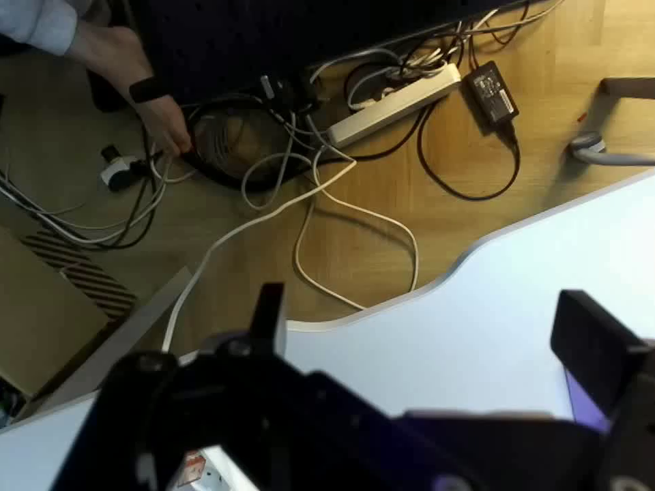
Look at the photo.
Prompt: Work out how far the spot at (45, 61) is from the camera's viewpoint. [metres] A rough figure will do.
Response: The spot at (45, 61) has a depth from the camera of 1.21 m.

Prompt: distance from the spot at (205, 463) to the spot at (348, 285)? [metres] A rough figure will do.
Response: The distance separating the spot at (205, 463) and the spot at (348, 285) is roughly 0.75 m.

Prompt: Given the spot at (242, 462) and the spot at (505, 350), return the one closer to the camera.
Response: Out of the spot at (242, 462) and the spot at (505, 350), closest to the camera is the spot at (242, 462).

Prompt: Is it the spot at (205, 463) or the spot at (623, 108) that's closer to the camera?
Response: Depth-wise, of the spot at (205, 463) and the spot at (623, 108), the nearer is the spot at (205, 463).

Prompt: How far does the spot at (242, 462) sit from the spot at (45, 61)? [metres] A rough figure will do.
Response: The actual distance between the spot at (45, 61) and the spot at (242, 462) is close to 1.37 m.

